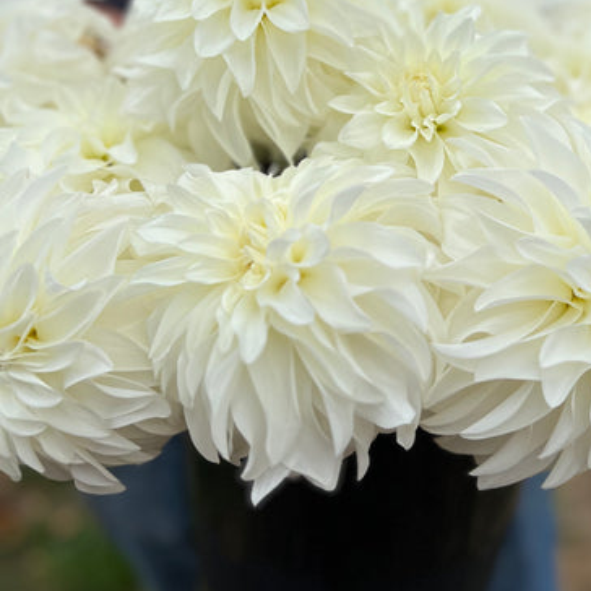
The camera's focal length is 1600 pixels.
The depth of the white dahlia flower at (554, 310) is 96.2 centimetres.
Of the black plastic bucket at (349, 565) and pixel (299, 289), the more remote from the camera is the black plastic bucket at (349, 565).
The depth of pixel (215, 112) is 101.8 centimetres.
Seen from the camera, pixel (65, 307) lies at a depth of 95.4 centimetres.
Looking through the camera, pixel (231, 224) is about 95.1 centimetres away.
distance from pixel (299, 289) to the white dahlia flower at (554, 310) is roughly 15.5 centimetres
